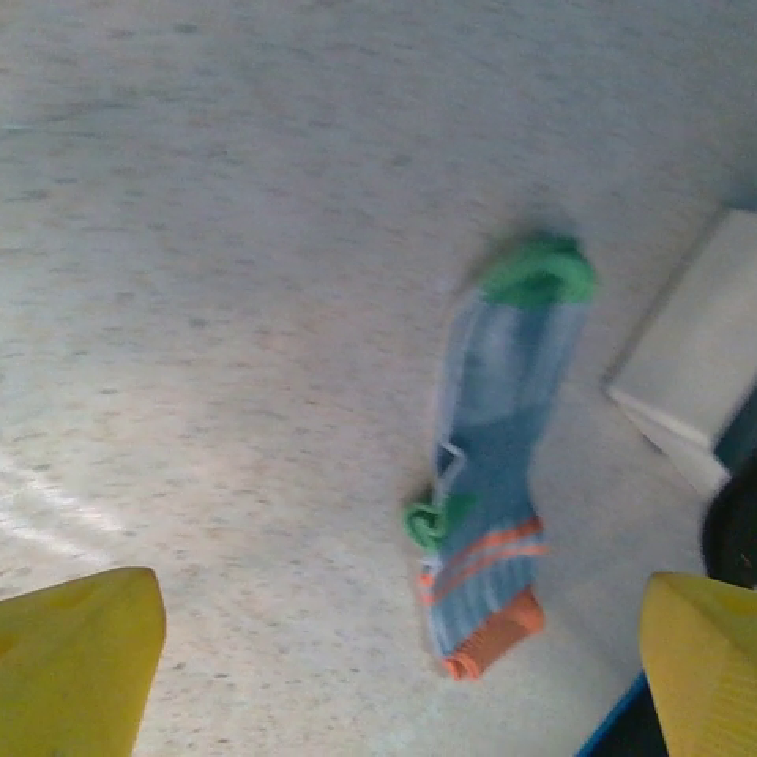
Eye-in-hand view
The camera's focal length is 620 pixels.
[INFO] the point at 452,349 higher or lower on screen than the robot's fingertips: higher
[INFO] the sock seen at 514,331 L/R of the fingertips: right
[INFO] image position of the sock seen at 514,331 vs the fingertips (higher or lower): higher
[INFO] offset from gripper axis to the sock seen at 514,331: right: 5.8 cm / down: 4.9 cm
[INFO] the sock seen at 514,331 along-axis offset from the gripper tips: 22.5 cm
